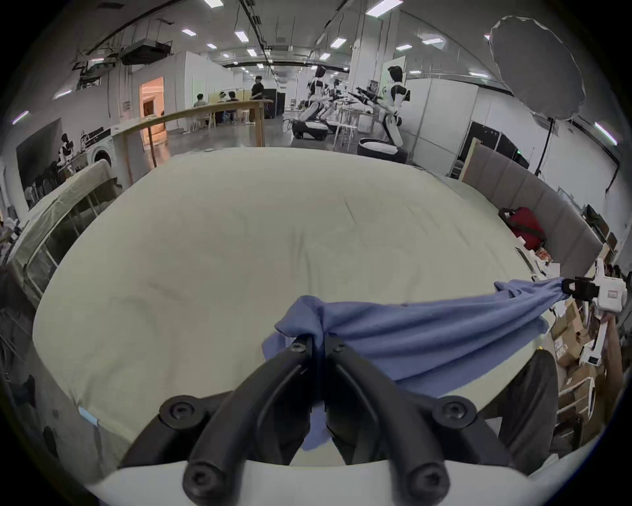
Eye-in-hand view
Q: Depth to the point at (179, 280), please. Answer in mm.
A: 249 millimeters
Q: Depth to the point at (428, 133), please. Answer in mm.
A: 2396 millimeters
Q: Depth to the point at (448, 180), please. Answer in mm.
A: 971 millimeters
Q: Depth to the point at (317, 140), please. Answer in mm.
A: 3309 millimeters
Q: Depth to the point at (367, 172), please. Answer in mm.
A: 722 millimeters
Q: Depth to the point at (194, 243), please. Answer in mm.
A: 315 millimeters
